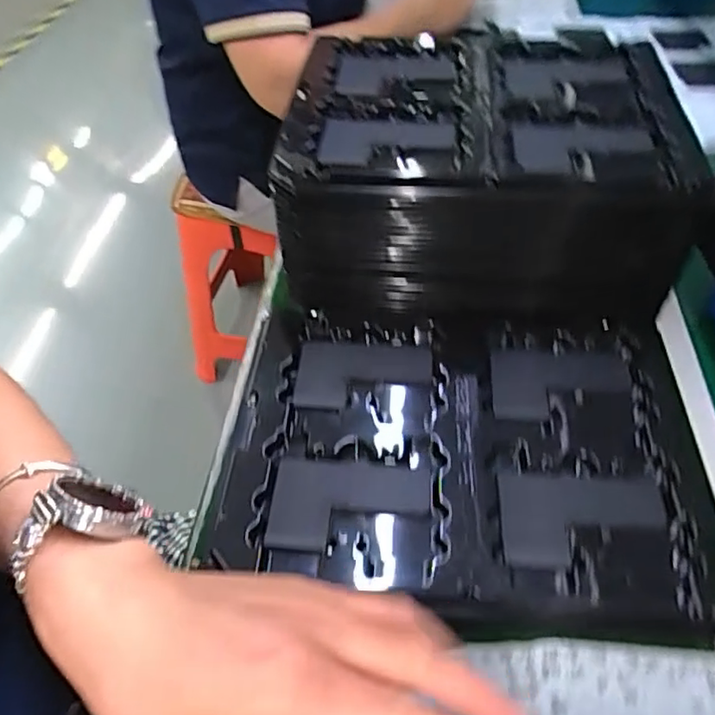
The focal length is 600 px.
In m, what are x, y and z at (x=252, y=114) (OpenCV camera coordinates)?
(-0.144, -0.334, 0.820)

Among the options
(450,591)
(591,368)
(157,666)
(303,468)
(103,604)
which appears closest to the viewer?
(157,666)

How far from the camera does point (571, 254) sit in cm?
42.4

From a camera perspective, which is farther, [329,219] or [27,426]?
[329,219]

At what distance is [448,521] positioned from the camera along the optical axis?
345mm

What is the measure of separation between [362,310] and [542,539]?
0.230 metres

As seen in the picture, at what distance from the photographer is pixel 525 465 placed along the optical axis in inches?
14.73

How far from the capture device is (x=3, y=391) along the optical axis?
338 millimetres

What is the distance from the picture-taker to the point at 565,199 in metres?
0.394

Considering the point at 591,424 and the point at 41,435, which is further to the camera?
the point at 591,424

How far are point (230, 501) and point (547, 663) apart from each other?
19.7 centimetres

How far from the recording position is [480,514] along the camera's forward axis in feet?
1.154

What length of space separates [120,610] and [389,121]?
37.6cm

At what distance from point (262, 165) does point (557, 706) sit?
2.551 ft

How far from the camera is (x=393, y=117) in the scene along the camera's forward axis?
45.6 centimetres

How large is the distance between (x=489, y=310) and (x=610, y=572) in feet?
0.683

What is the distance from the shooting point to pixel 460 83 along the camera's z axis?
47.7 centimetres

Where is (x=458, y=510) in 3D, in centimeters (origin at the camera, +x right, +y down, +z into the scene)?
(6.0, 9.0, 35.0)

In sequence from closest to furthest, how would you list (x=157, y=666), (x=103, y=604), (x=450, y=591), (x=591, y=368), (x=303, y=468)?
1. (x=157, y=666)
2. (x=103, y=604)
3. (x=450, y=591)
4. (x=303, y=468)
5. (x=591, y=368)

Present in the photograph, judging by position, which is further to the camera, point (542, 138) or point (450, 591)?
point (542, 138)

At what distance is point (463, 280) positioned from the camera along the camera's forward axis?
0.452 meters

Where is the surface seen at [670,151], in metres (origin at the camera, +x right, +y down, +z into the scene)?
(0.213, -0.140, 0.405)

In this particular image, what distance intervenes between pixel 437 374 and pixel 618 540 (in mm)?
153
